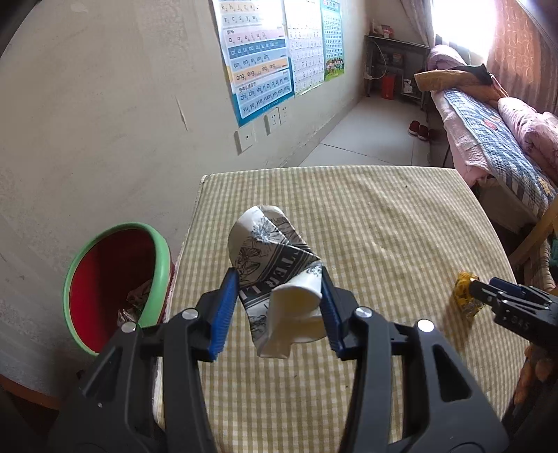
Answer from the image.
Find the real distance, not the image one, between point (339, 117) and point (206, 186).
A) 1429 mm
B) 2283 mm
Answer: A)
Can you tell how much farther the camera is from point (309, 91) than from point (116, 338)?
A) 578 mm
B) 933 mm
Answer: B)
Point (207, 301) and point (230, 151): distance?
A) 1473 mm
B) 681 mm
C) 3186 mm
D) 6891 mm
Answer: B)
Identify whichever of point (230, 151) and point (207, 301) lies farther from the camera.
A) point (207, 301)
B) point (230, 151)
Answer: B)
